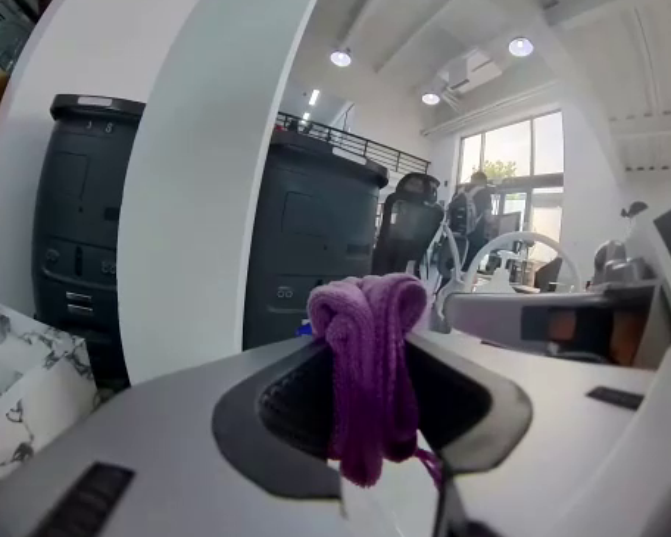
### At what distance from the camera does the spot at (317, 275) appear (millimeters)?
745

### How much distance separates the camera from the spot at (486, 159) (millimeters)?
4629

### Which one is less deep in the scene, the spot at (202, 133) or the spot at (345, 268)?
spot at (202, 133)

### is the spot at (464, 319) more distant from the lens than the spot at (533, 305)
yes

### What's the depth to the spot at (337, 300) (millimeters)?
100

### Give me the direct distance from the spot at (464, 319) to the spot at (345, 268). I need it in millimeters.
674

